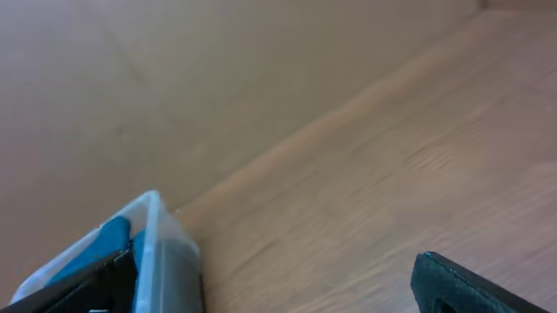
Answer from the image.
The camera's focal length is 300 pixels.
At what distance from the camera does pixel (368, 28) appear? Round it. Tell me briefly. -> The distance from the camera to pixel (368, 28) is 24 inches.
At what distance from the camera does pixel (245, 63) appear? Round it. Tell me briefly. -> Along the camera's viewing axis, pixel (245, 63) is 23 inches out.
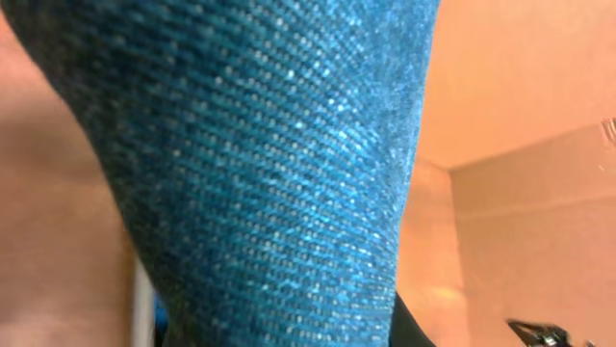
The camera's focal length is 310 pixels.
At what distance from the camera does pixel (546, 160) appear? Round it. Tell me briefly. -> The distance from the camera to pixel (546, 160) is 36 inches.
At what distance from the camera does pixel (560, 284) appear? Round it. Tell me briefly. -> Along the camera's viewing axis, pixel (560, 284) is 33 inches out.
